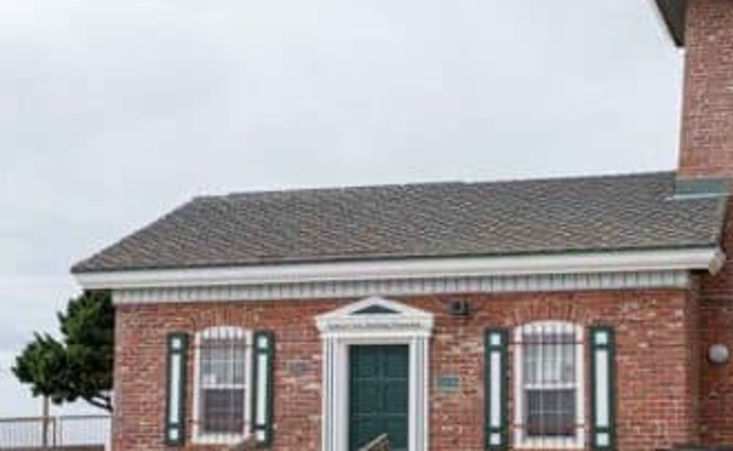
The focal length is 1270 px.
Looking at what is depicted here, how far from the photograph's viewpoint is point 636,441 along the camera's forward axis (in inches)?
603

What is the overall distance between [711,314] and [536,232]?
2.76m

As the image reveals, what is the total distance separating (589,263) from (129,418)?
23.0 ft

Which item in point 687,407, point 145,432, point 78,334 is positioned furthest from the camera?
point 78,334

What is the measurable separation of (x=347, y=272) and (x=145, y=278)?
3124 millimetres

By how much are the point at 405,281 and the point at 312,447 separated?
2.56 meters

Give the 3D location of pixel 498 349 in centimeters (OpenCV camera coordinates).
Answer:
(170, 160, 1623)

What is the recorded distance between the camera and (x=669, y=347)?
15.4m

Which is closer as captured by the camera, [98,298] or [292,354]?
[292,354]

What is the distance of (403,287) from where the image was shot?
16.9m

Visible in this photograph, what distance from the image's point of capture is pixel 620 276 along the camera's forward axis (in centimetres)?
1581

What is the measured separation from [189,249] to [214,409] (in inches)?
92.8

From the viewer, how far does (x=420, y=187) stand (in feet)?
67.0

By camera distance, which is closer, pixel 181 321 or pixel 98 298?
pixel 181 321

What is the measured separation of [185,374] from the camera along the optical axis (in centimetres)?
1804

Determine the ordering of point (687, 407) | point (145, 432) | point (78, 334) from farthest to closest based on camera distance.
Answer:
point (78, 334) → point (145, 432) → point (687, 407)

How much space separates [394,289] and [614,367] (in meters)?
3.16

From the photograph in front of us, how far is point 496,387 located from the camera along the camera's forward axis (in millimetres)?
16179

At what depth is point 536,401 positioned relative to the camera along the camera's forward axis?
16045mm

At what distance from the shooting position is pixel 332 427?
1698 centimetres

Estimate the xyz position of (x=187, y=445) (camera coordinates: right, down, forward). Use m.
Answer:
(-2.46, 3.05, 17.78)

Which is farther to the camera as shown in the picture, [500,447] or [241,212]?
[241,212]

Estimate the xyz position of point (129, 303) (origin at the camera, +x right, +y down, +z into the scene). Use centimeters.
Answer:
(-340, 113, 1863)
